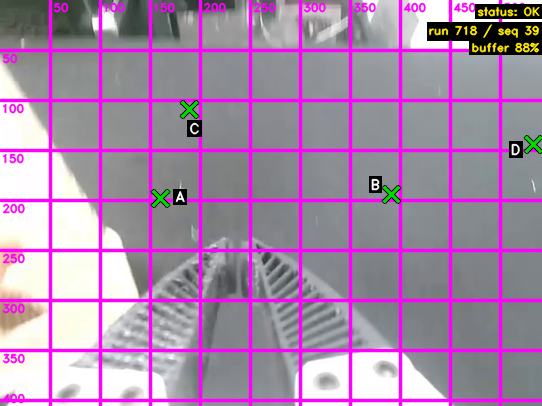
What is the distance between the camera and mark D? 310 mm
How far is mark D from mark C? 279 mm
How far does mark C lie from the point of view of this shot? 313 mm
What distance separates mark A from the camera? 268 mm
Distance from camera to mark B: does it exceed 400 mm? No
